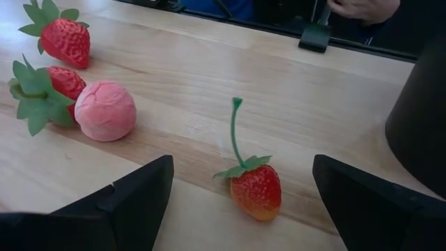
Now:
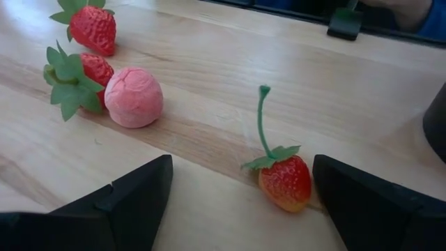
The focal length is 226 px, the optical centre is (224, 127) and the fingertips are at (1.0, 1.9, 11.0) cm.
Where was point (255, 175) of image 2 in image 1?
[227, 185]
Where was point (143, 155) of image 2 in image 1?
[115, 168]
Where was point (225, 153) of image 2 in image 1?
[198, 164]
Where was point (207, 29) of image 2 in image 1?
[184, 42]
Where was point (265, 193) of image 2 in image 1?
[237, 202]
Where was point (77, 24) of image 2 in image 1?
[49, 36]
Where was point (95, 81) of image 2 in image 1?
[65, 95]
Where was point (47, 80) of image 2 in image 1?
[13, 94]
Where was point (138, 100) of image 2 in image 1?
[109, 113]
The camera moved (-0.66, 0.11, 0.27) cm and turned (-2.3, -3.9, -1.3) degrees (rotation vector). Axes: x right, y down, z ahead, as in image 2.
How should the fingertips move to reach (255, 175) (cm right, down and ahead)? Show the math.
Match in image 1: (227, 185)
Lens distortion: small
Without the rotation = (227, 185) rotated by (2.3, 3.9, 1.3) degrees = (241, 176)
Shift in x = 241 - 255 = -14 px
Pixels from centre = 241 - 224 = 17 px
Depth = (focal length * move right - pixels from centre * move ahead) / shift = (226 * (-0.66) - 17 * 0.27) / (-14) = (-149.16 - 4.59) / (-14) = -153.75 / (-14) = 11.0 cm
Right of the camera = (x - centre x) * depth / focal length = (255 - 224) * 11.0 / 226 = 1.5 cm
Down from the camera = (y - centre y) * depth / focal length = (175 - 127) * 11.0 / 226 = 2.3 cm
From the fingertips = (right, down, depth) - fingertips = (1.5, 2.3, 11.0) - (1.0, 1.9, 11.0) = (0.5, 0.4, 0.0) cm
Is that point where the fingertips would close? yes
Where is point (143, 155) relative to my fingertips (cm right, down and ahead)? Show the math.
Match in image 1: (115, 168)
Lens distortion: small
Without the rotation = (115, 168) rotated by (2.3, 3.9, 1.3) degrees = (133, 155)
Shift in x = 133 - 143 = -10 px
Pixels from centre = 133 - 224 = -91 px
Depth = (focal length * move right - pixels from centre * move ahead) / shift = (226 * (-0.66) - (-91) * 0.27) / (-10) = (-149.16 - (-24.57)) / (-10) = -124.59 / (-10) = 12.5 cm
Right of the camera = (x - centre x) * depth / focal length = (143 - 224) * 12.5 / 226 = -4.5 cm
Down from the camera = (y - centre y) * depth / focal length = (155 - 127) * 12.5 / 226 = 1.5 cm
From the fingertips = (right, down, depth) - fingertips = (-4.5, 1.5, 12.5) - (1.0, 1.9, 11.0) = (-5.5, -0.4, 1.5) cm
Is that point where the fingertips would close? no
